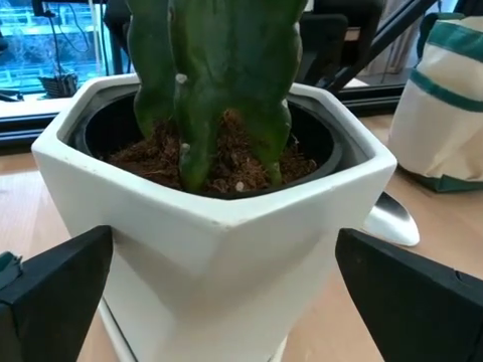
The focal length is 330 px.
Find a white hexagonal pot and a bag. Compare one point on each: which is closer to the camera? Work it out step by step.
White hexagonal pot: at (222, 262), depth ≈ 9.1 cm
Bag: at (450, 132), depth ≈ 28.9 cm
Comparison: 9.1 < 28.9
Answer: white hexagonal pot
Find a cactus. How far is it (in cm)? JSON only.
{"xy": [233, 41], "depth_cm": 9.5}
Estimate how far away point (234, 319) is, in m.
0.118
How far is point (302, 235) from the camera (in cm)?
10.4
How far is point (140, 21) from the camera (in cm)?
11.1
